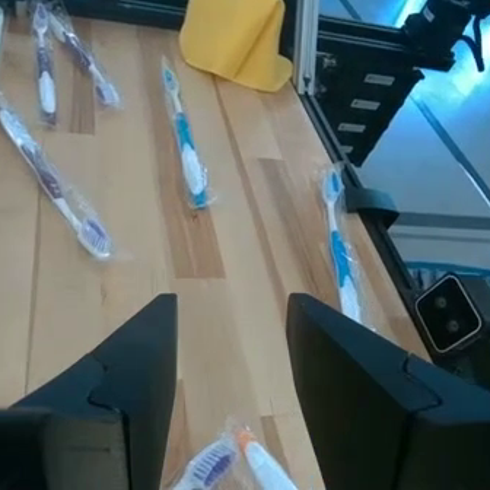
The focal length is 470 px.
How much should the hand move in the plane at right angles to the fingers to point right at the toothbrush at (203, 467)?
Roughly 0.7 centimetres to the left and 14.3 centimetres down.

If the hand keeps moving straight where it points, how far until the fingertips are level with the toothbrush at (203, 467)?
Roughly 9.1 centimetres ahead of the tips.

